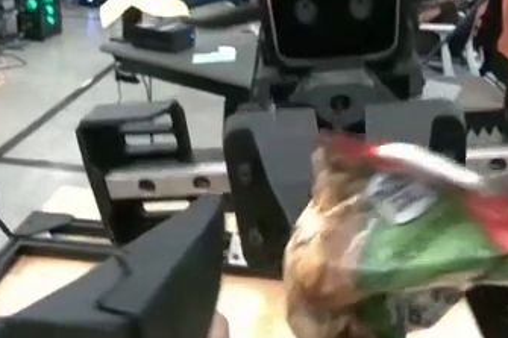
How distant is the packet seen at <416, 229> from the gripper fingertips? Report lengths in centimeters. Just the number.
3.7
